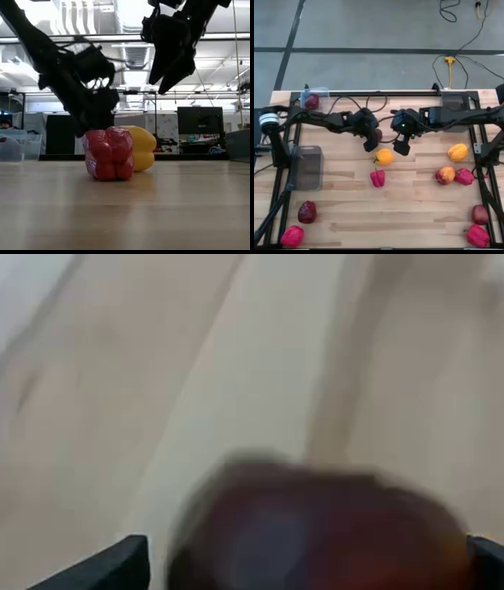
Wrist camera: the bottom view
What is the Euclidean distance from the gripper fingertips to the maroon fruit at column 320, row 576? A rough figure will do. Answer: approx. 34 mm
